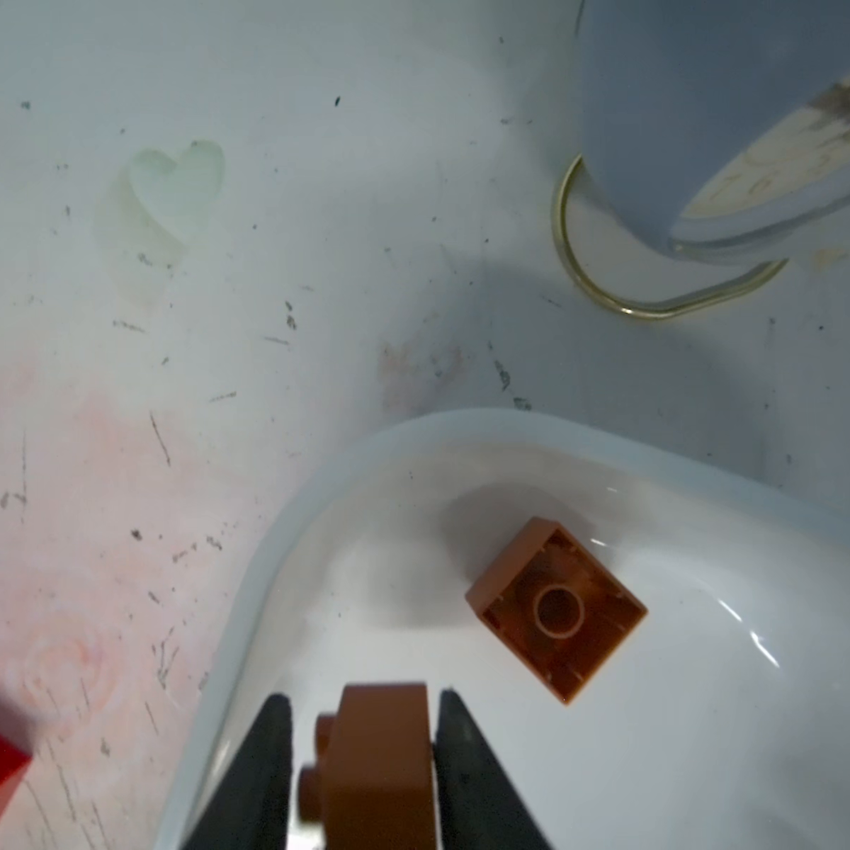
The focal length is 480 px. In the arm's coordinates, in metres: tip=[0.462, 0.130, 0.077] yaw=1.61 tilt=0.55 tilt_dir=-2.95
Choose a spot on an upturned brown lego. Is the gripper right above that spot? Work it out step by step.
Upturned brown lego: at (557, 608)
Going straight down, the gripper lands at: (349, 715)
Gap right in the image ≈ 0.052 m
Gap up in the image ≈ 0.011 m
Image right, in the arm's axes = (cos(yaw), sin(yaw)) = (cos(1.61), sin(1.61)) = (-0.039, 0.999)
Image up, in the arm's axes = (-sin(yaw), cos(yaw)) = (-0.999, -0.039)
Move = gap right × image right + gap up × image up = 0.052 × (-0.039, 0.999) + 0.011 × (-0.999, -0.039) = (-0.013, 0.052) m
Target = tip + move = (0.462, 0.130) + (-0.013, 0.052) = (0.449, 0.182) m
Length of the move = √((-0.013)² + 0.052²) = 0.054 m
Lined up (within 0.02 m)? 0.054 ≥ 0.02, so no
